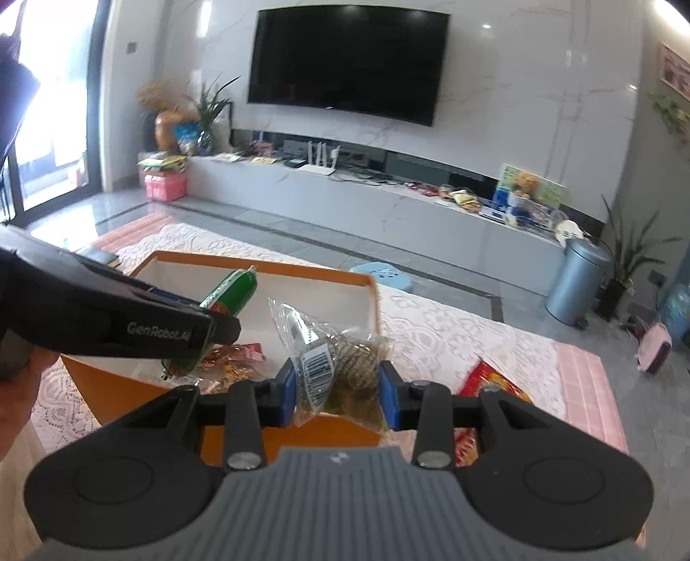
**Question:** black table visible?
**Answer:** no

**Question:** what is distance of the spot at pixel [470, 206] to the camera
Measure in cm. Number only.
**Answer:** 157

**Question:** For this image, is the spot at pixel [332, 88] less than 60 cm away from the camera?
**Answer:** no

